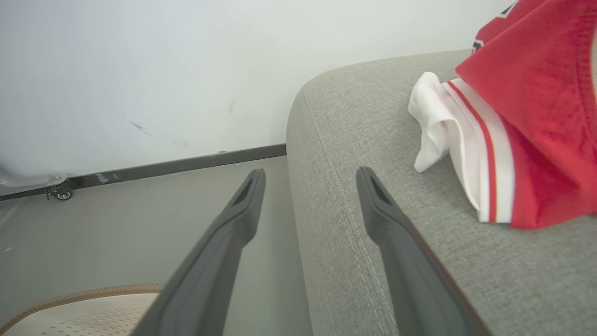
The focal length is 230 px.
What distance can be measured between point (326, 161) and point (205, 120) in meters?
0.58

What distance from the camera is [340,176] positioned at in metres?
0.21

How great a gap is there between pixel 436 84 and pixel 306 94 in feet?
0.62

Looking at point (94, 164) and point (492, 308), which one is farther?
point (94, 164)

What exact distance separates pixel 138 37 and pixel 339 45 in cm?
49.5

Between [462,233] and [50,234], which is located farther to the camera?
[50,234]

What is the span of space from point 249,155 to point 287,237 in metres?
0.35

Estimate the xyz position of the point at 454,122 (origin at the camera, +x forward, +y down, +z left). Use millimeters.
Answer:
(132, -36, -92)

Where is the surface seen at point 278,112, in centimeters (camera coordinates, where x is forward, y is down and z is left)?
(71.5, -22.2, 5.9)

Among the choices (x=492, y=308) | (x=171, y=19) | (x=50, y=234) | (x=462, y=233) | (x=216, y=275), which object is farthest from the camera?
(x=50, y=234)

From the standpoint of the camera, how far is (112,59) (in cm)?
56.0

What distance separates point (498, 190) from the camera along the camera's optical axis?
0.14m

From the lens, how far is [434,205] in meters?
0.16

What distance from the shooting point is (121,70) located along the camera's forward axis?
0.58 meters

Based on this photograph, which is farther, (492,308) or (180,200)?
(180,200)

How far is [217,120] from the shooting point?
0.70 meters

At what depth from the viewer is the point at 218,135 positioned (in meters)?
0.74

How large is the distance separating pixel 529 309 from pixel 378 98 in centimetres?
22.4

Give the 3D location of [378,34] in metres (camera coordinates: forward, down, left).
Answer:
(0.597, -0.393, -0.212)

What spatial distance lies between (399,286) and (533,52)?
0.479ft

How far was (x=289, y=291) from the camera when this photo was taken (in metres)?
0.50

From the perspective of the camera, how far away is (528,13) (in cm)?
12.5

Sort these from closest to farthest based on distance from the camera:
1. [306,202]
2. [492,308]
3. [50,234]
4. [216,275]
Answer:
1. [216,275]
2. [492,308]
3. [306,202]
4. [50,234]
